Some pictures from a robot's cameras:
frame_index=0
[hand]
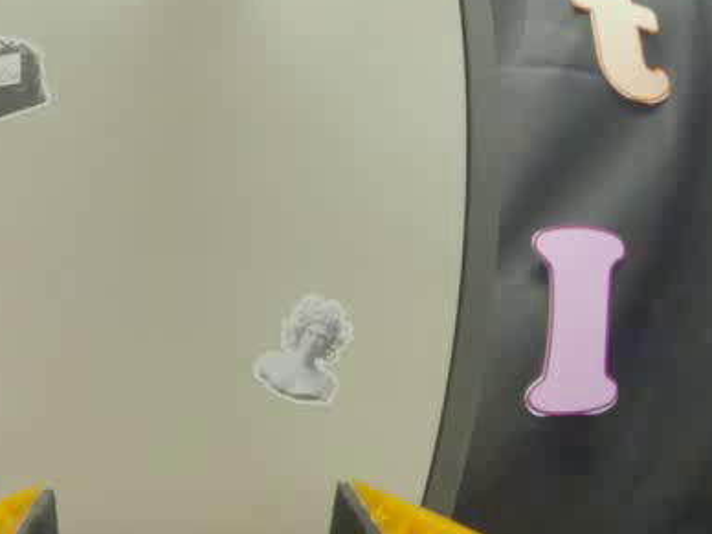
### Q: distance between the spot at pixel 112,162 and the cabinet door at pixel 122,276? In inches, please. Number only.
2.4

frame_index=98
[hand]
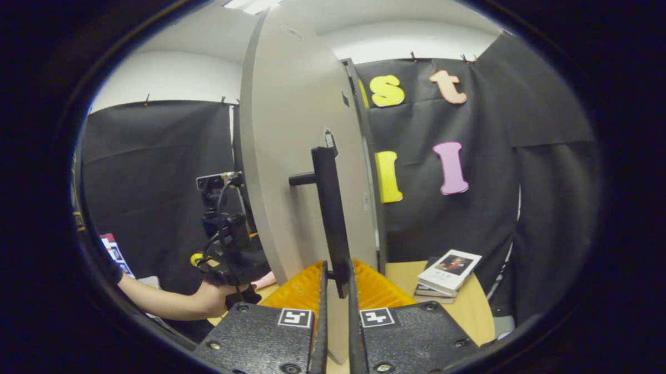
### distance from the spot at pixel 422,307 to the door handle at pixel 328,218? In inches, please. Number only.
3.3

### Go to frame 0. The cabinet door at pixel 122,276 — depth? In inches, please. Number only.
9.8

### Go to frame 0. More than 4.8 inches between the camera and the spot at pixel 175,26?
yep

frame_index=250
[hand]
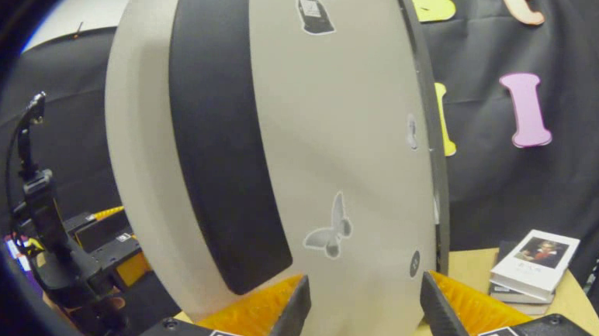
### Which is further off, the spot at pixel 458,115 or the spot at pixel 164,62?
spot at pixel 458,115

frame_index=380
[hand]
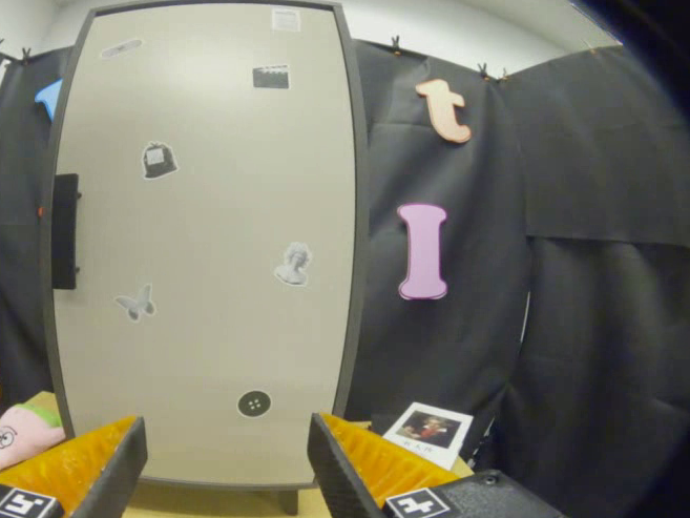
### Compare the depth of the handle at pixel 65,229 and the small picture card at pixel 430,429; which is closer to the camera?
handle

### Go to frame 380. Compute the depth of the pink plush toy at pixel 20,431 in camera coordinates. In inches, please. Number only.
13.1

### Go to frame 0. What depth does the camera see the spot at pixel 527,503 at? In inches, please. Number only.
38.4

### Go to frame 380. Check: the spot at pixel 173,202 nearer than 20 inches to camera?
yep

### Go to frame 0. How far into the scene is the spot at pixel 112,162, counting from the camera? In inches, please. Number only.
9.9

